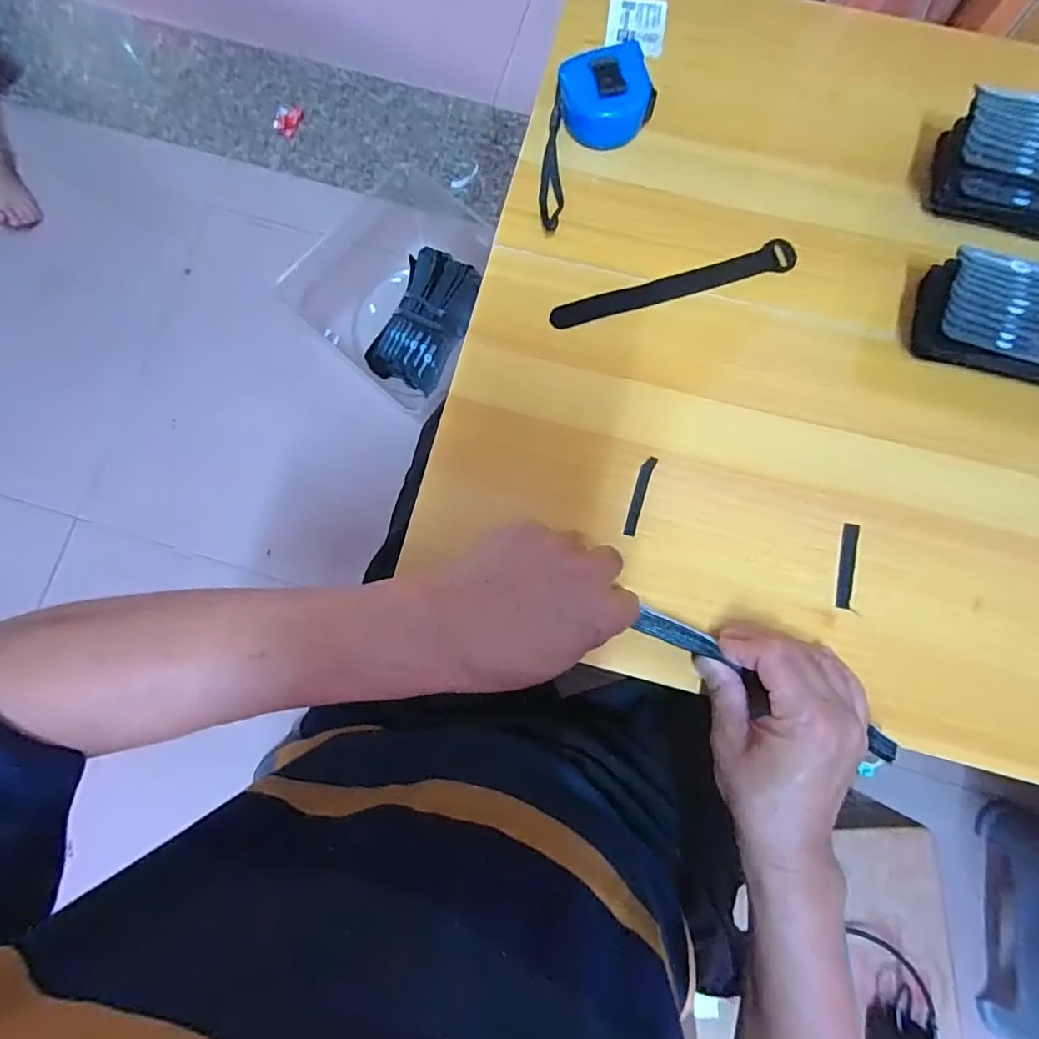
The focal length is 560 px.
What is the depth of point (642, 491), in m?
0.405
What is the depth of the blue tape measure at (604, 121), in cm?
44.5
